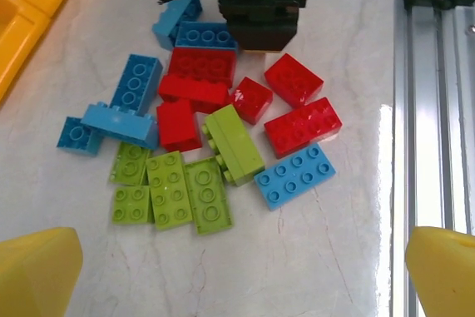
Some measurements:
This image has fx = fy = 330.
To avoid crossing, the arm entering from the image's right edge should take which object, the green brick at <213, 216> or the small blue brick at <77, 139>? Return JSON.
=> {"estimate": "the green brick"}
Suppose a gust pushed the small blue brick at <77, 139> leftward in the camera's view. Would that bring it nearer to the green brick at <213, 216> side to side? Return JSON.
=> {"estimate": "no"}
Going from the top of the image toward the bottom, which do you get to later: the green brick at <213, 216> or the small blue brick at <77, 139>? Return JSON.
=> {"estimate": "the green brick"}
